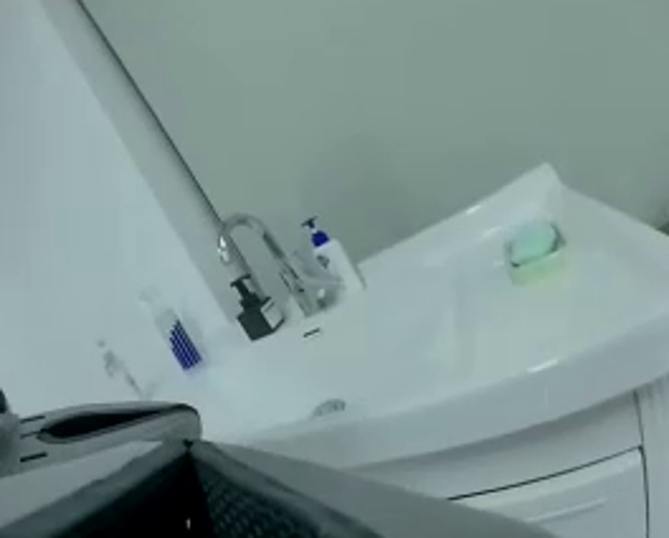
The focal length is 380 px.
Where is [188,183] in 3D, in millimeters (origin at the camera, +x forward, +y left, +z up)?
(1027, 409, 248)

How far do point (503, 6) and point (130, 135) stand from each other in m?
0.965

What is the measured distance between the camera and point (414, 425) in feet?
1.008

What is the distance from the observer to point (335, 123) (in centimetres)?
91.8

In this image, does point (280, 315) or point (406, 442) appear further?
point (280, 315)

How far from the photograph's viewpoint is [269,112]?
942 millimetres

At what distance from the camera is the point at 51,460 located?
14.1 cm

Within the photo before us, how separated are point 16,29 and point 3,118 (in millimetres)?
326

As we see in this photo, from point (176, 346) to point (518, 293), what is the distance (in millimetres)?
740

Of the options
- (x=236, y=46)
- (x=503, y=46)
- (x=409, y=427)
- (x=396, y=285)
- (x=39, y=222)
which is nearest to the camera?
(x=409, y=427)

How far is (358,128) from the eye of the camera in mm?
911

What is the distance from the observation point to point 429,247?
2.430 ft

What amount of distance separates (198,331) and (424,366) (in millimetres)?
602

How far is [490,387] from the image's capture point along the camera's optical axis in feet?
0.939

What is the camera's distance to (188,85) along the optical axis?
37.68 inches

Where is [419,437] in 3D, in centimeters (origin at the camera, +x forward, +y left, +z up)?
(31.0, -7.3, -13.3)

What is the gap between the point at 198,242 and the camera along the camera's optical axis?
0.971m

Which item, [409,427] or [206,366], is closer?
[409,427]

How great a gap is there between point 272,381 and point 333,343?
149mm

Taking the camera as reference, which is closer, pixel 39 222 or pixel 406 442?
pixel 406 442

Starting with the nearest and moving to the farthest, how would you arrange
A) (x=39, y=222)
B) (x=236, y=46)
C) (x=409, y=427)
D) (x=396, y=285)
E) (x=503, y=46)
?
1. (x=409, y=427)
2. (x=396, y=285)
3. (x=503, y=46)
4. (x=236, y=46)
5. (x=39, y=222)

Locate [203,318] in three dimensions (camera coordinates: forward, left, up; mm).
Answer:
(962, 335, -134)

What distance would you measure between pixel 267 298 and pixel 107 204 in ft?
1.811
